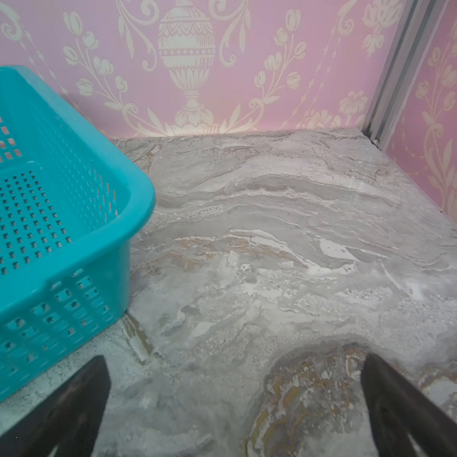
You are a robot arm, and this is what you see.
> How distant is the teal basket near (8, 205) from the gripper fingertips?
about 33.7 cm
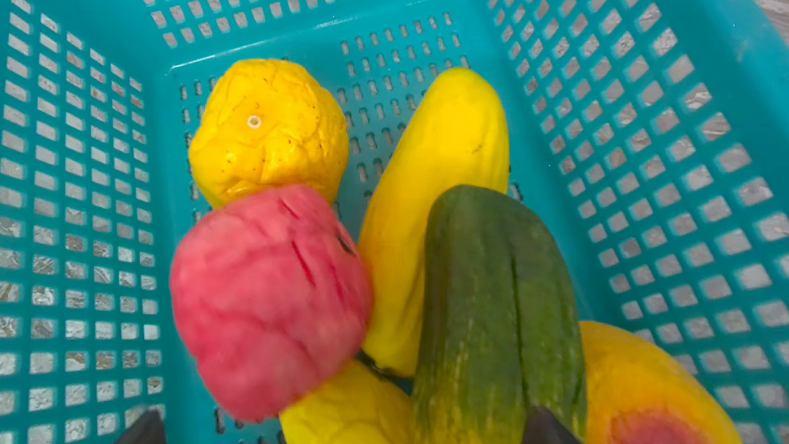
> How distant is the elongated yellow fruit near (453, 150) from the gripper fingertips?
about 13.2 cm
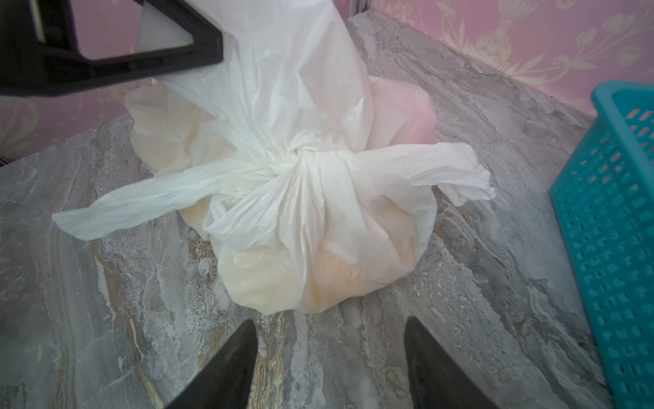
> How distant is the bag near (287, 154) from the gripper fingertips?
about 8.9 cm
